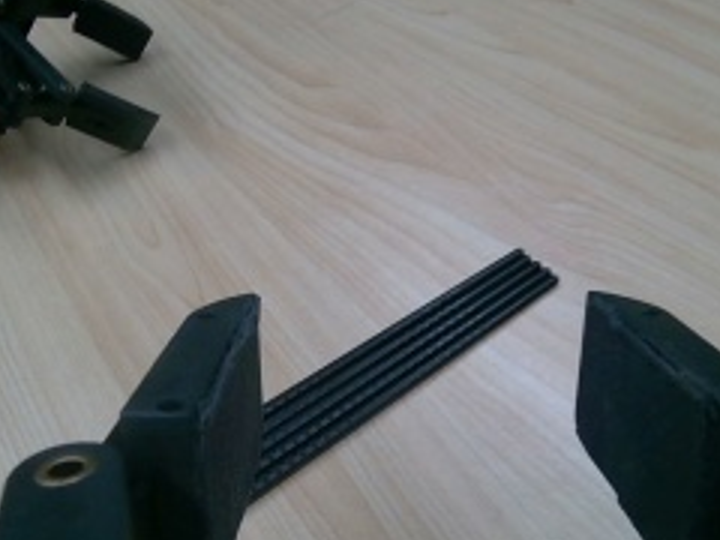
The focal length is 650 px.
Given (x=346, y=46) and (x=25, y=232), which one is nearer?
(x=25, y=232)

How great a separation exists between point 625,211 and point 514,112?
0.279 ft

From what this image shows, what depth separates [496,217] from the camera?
0.288m

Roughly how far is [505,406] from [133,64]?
0.312 m

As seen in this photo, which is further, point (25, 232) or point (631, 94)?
point (631, 94)

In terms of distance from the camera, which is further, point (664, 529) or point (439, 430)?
point (439, 430)

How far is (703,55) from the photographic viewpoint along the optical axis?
353 millimetres

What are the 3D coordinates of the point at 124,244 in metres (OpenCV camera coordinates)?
(-0.107, -0.011, 0.298)

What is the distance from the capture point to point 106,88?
1.277 feet

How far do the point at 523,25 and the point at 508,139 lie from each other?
0.355 ft

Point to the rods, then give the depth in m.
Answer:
[403,346], 0.244 m

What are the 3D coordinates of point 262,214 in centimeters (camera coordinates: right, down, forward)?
(-4.5, -2.5, 30.3)

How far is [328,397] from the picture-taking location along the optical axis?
9.14 inches

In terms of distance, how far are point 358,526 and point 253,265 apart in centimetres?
12.3

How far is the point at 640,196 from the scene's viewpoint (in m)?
0.288

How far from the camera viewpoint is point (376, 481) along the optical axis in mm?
213

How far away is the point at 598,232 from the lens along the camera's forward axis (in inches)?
10.87

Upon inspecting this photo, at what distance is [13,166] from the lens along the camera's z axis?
0.345m
